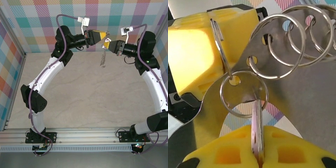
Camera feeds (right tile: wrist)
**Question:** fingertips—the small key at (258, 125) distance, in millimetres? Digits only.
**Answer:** 20

